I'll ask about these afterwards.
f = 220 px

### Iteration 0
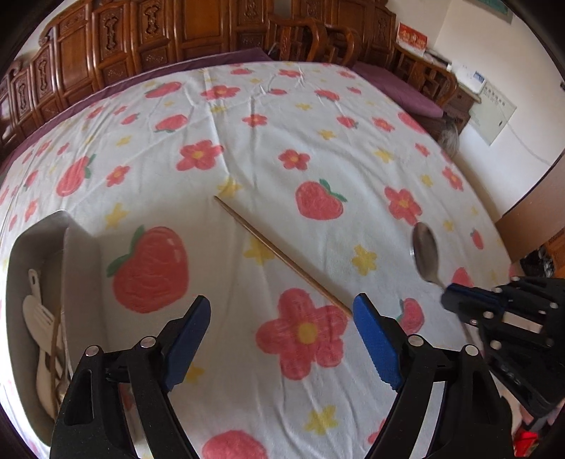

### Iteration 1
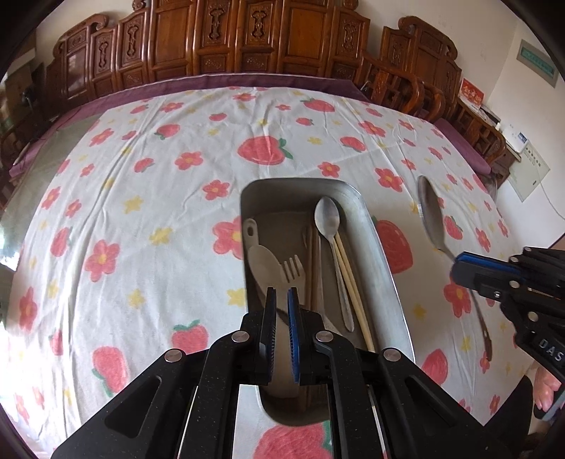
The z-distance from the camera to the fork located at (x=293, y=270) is 20 centimeters.
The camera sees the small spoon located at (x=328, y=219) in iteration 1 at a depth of 23 centimeters.
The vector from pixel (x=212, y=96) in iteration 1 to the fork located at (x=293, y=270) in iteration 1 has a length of 47 centimeters.
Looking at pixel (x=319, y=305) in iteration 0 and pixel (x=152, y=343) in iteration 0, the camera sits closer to pixel (x=152, y=343) in iteration 0.
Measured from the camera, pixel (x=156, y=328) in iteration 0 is 14 centimeters away.
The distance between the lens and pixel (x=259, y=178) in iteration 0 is 22 centimeters.
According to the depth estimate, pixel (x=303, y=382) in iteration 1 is 6 centimeters from the camera.
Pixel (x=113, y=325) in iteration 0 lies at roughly 13 centimeters from the camera.
